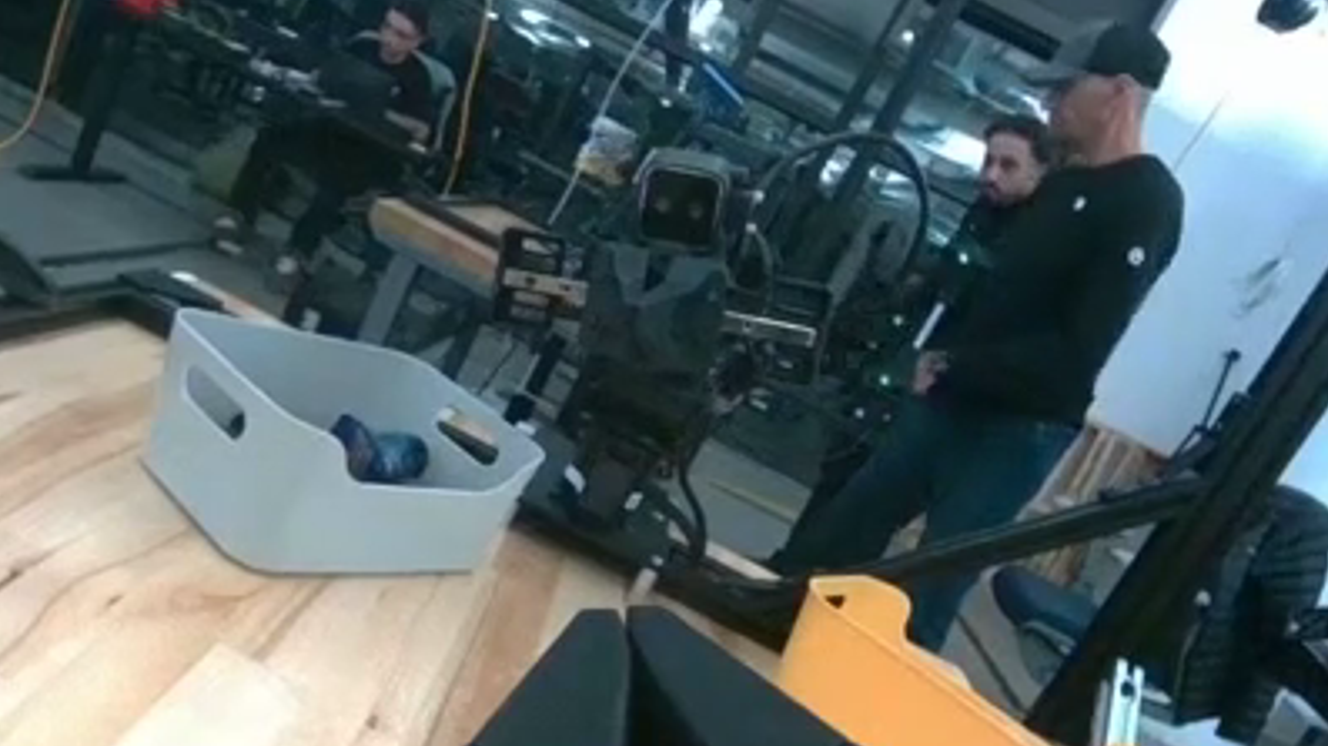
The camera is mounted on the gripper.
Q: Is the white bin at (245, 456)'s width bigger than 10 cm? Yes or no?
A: yes
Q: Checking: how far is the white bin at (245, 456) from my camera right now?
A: 51.7 cm
